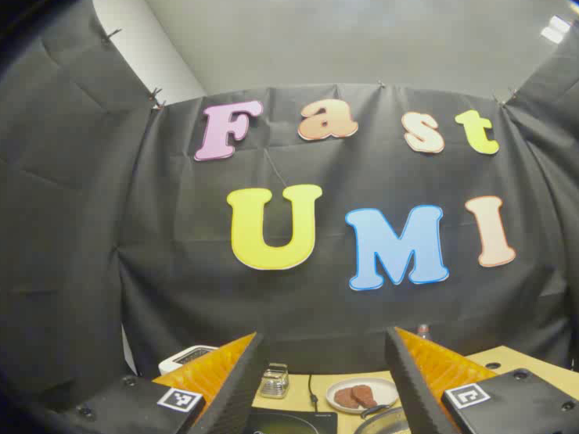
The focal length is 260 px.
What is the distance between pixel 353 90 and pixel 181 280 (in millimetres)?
1284

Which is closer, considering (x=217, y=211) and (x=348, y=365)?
(x=348, y=365)

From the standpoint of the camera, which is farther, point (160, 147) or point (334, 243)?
point (160, 147)

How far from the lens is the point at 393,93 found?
3.524ft

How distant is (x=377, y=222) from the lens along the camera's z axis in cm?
85.0

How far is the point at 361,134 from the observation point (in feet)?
3.257

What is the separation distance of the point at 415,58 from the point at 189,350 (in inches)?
118.41

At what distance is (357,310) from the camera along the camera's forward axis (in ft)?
2.563

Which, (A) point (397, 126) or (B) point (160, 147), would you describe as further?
(B) point (160, 147)

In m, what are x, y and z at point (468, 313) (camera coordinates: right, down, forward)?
(0.635, 0.396, 0.669)

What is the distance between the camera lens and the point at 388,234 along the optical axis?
831 millimetres

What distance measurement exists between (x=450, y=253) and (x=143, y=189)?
1.326 m

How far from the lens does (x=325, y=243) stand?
85.3 cm

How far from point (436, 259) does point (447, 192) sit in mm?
309

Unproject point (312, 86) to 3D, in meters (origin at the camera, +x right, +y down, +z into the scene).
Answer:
(0.102, -0.803, 1.178)

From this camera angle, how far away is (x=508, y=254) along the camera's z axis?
683mm

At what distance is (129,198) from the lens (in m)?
1.018

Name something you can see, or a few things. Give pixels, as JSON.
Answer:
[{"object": "pale ceiling", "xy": [367, 33]}]
